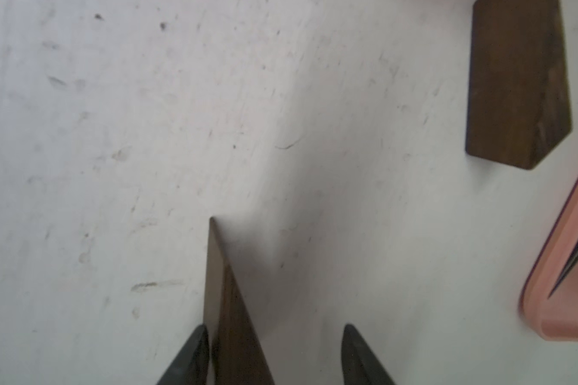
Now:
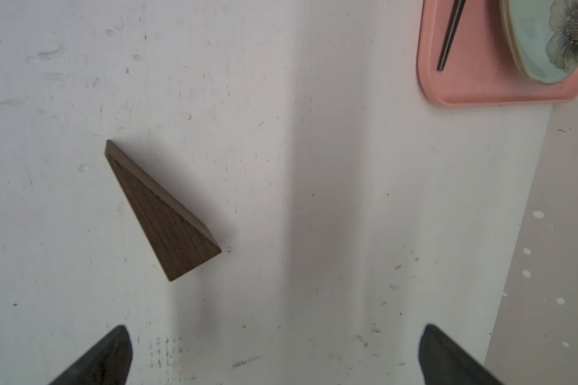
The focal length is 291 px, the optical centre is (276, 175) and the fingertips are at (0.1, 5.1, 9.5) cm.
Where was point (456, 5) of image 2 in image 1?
out of view
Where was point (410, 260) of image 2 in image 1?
out of view
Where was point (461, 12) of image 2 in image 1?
out of view
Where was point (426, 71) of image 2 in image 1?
[536, 296]
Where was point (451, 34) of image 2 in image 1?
[569, 267]
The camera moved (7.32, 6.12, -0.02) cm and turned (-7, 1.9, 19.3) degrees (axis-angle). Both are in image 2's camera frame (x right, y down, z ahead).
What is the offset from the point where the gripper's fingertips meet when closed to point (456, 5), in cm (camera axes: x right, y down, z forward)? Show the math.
Match in image 1: out of view, so can't triangulate
Depth by eye: about 20.4 cm
Right of the camera: about 12.7 cm
Down from the camera: about -11.1 cm
From the fingertips = (right, down, depth) - fingertips = (12.7, -11.1, 20.4) - (0.1, 5.1, 9.5) = (12.6, -16.2, 10.9) cm
Would the fingertips close on that exact spot? no
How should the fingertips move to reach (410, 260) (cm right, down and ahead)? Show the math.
Match in image 1: out of view, so can't triangulate
Depth by eye: about 26.4 cm
Right of the camera: about 12.2 cm
Down from the camera: about 7.2 cm
From the fingertips = (right, down, depth) - fingertips = (12.2, 7.2, 26.4) - (0.1, 5.1, 9.5) = (12.1, 2.1, 16.9) cm
Would the fingertips close on that exact spot? no
